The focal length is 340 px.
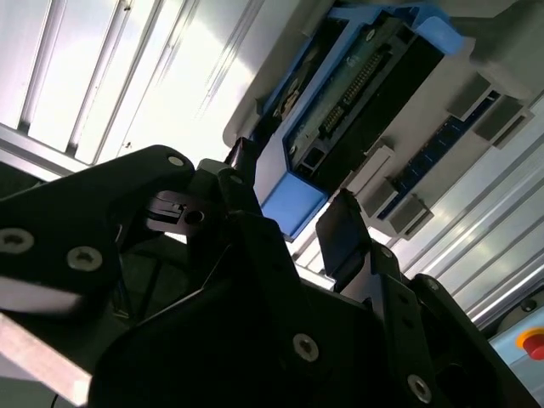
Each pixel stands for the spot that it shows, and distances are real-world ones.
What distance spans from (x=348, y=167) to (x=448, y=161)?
214mm

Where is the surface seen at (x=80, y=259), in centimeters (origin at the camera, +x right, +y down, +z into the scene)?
(-3.7, 1.1, 6.4)

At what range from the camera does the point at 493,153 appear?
12.34 inches

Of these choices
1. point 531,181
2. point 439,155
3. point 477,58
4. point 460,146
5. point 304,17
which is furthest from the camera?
point 531,181

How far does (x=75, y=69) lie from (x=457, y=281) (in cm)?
44.7

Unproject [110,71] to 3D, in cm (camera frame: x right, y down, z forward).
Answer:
(-12.7, -10.3, 26.5)

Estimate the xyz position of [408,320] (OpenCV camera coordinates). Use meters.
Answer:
(0.036, 0.031, 0.088)

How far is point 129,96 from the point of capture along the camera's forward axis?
0.275 m

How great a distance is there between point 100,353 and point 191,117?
24.9 cm

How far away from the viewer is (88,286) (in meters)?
0.061

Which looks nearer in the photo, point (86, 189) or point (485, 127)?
point (86, 189)

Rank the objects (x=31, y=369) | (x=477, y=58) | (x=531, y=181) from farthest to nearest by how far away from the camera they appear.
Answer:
1. (x=531, y=181)
2. (x=477, y=58)
3. (x=31, y=369)

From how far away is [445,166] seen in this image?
311 mm

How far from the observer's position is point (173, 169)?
10.2 centimetres

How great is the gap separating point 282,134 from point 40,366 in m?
0.134

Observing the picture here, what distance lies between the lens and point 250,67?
0.876ft

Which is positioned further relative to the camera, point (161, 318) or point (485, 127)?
point (485, 127)

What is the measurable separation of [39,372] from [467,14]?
20.9 cm

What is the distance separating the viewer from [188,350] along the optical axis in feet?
0.210

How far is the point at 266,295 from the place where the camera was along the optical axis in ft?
0.239

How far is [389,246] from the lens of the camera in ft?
1.202

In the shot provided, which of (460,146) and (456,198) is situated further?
(456,198)

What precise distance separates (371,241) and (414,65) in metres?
0.067
